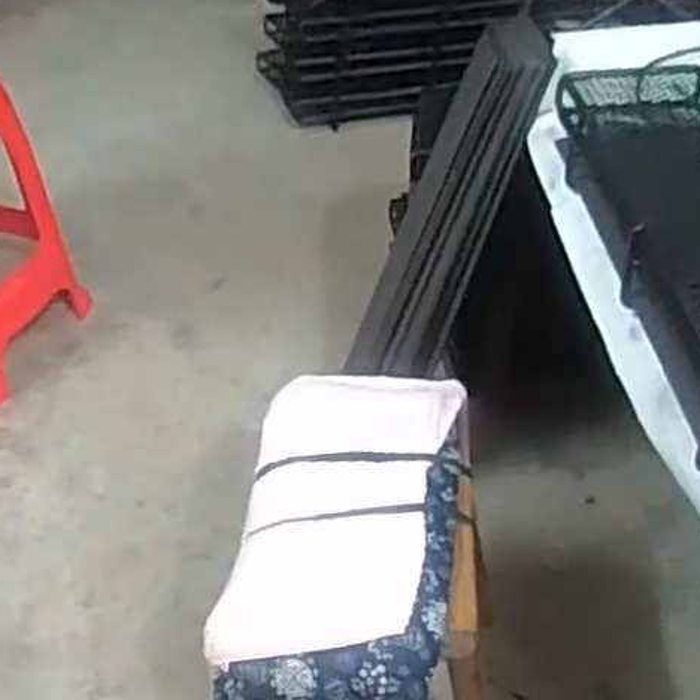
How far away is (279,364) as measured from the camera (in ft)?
5.44

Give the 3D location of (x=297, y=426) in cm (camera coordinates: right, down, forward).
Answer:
(-5.2, 7.9, 106.1)

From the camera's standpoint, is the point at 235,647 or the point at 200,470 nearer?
the point at 235,647

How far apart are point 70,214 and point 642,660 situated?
1.38 meters

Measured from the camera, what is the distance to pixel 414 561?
2.959 ft

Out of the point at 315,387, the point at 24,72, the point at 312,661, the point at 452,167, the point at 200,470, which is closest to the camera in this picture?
the point at 312,661

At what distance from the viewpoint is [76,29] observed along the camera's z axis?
2.63 meters

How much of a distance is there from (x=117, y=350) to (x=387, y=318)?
53.8 centimetres

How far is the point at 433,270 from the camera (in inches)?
51.50

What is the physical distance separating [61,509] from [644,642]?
0.80 metres

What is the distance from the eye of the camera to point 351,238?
1.93m

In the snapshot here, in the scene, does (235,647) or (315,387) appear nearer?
(235,647)

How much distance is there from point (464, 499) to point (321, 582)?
17.1 cm

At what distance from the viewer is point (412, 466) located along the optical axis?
0.99 metres

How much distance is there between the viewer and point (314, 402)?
1.08 metres

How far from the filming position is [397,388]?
108.6 cm

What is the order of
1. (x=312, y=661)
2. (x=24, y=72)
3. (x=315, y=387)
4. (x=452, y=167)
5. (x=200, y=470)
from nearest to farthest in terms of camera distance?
1. (x=312, y=661)
2. (x=315, y=387)
3. (x=452, y=167)
4. (x=200, y=470)
5. (x=24, y=72)

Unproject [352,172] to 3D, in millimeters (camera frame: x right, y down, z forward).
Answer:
(8, -329, 2117)

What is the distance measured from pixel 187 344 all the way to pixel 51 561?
0.46 meters

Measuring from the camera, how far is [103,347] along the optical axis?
5.631ft

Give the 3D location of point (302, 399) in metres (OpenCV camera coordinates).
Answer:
(-0.049, 0.053, 1.088)

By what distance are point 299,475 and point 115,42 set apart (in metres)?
1.87
